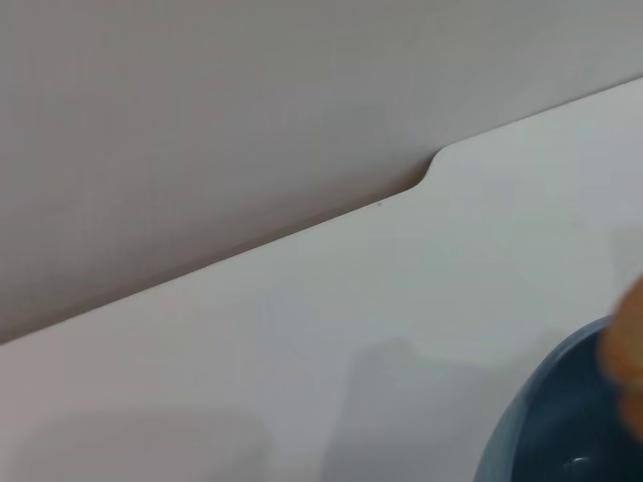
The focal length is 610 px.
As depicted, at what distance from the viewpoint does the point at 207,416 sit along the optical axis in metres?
0.28

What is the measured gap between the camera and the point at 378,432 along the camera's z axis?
0.29 meters

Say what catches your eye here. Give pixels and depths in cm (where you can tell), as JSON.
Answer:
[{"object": "grey wall", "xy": [202, 132], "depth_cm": 28.9}, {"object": "bread", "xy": [633, 351]}]

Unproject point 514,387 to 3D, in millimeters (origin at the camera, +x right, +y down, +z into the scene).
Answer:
(106, 76, 326)

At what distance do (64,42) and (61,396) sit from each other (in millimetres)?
153

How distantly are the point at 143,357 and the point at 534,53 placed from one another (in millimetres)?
322

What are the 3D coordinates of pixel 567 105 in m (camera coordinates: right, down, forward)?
(0.209, -0.114, 0.512)

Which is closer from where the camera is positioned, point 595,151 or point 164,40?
point 164,40

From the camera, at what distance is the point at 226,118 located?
11.48 inches

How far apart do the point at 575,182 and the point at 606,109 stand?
4.44 inches

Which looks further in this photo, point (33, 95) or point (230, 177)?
point (230, 177)

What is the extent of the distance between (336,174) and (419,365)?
13.0 cm

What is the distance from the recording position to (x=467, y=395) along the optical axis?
31.7 centimetres

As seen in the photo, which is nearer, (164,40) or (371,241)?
(164,40)

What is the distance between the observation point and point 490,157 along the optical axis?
0.45 m

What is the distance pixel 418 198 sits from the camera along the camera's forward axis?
0.41m

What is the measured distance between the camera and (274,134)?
32.0 centimetres

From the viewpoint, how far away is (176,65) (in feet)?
0.83
